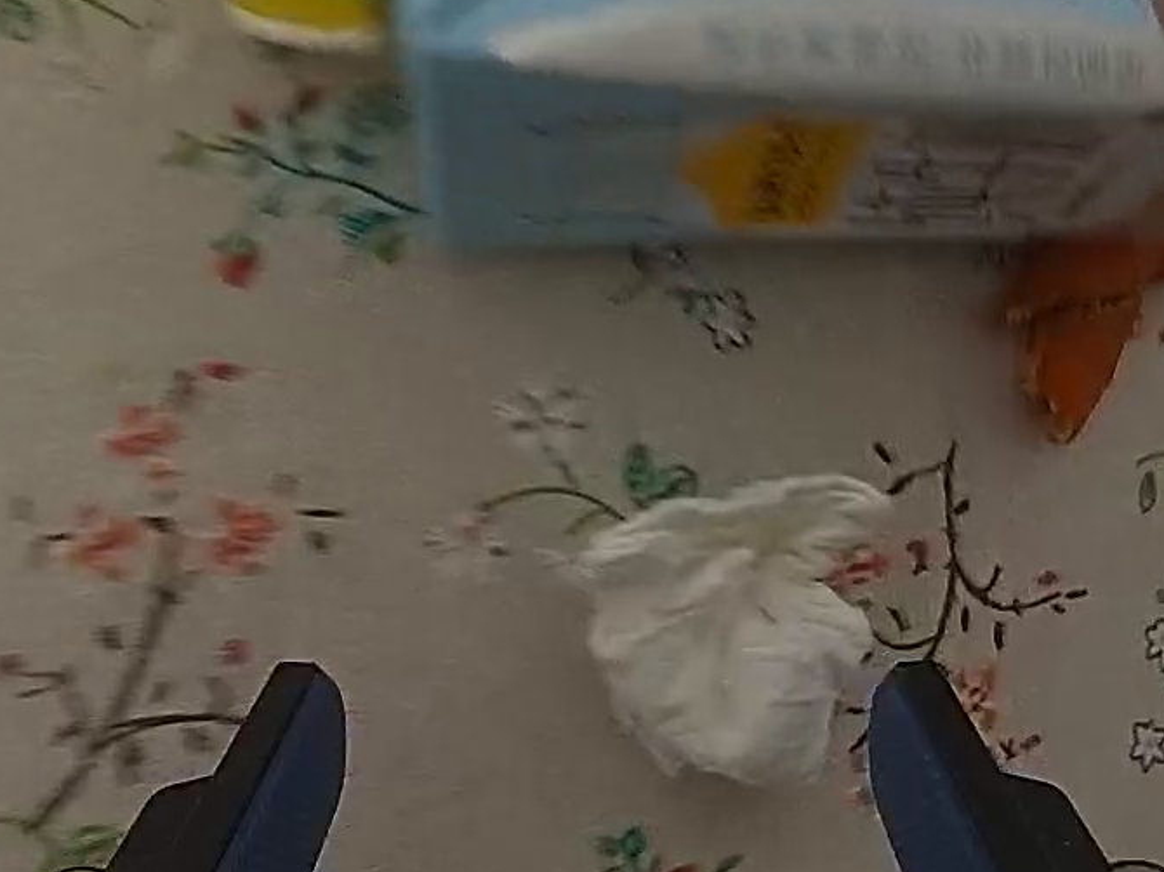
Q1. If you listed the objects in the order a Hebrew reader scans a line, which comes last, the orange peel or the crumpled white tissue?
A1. the crumpled white tissue

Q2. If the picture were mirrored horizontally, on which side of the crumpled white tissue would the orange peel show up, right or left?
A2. left

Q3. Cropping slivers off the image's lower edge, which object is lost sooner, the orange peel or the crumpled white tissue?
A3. the crumpled white tissue

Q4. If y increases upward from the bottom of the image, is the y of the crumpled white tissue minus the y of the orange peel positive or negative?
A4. negative

